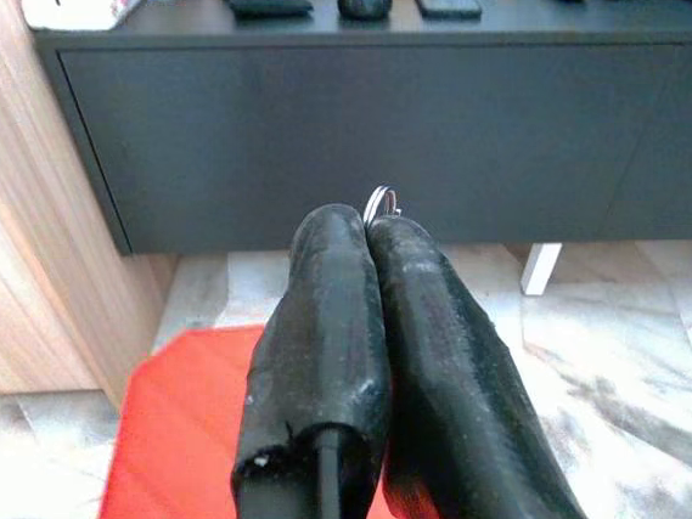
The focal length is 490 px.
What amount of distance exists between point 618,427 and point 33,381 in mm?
942

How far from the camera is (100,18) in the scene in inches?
22.09

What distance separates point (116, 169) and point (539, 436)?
0.713 metres

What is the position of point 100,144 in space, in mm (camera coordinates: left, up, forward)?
(328, 154, 644)

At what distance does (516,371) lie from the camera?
6.1cm

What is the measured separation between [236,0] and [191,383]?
1.533ft

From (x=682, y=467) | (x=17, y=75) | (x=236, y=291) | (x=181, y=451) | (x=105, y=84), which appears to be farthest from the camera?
(x=236, y=291)

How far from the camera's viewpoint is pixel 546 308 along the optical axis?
107.6 cm

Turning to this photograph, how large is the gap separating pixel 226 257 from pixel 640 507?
34.57 inches

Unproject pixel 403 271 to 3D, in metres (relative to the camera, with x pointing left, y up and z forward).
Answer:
(-0.008, -0.002, 0.069)

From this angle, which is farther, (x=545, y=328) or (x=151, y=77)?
(x=545, y=328)

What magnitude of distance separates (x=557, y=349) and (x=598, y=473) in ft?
0.832

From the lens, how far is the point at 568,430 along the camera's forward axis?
2.781 feet

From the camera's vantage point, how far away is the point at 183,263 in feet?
3.513

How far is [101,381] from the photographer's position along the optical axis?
70.1 centimetres

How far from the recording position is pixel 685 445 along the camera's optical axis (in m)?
0.832

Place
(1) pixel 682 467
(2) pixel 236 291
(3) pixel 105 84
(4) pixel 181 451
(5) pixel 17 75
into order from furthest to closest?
1. (2) pixel 236 291
2. (1) pixel 682 467
3. (3) pixel 105 84
4. (5) pixel 17 75
5. (4) pixel 181 451

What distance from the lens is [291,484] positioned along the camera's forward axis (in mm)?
62

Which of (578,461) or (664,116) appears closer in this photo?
(664,116)

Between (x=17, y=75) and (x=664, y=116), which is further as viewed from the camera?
(x=664, y=116)

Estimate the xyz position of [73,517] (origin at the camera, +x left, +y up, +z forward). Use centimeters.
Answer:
(40.9, -38.7, 73.1)

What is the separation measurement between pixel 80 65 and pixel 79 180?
0.146 meters

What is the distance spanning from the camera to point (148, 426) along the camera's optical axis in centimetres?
35.8
